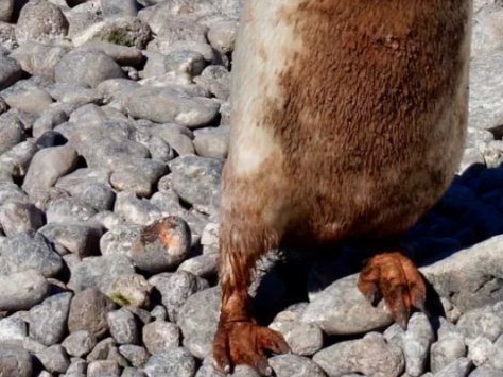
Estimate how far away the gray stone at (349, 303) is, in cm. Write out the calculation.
Edges: (300, 316), (391, 316)
True size ≈ 20.7 cm
Size in the image = 391 − 300 = 91 px
Focal length ≈ 1380 px
Distance from the camera = focal length × true size ÷ size in the image = 1380 × 20.7 ÷ 91 = 313.9 cm
